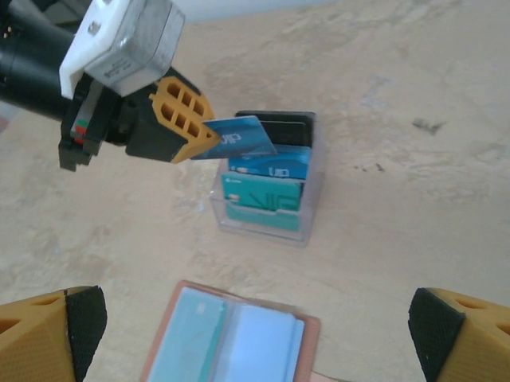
Q1. What distance lies between the thin blue plastic card at <239, 137> and the tips of the gripper?
A1. about 17.0 cm

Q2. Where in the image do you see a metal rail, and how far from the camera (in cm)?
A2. not in view

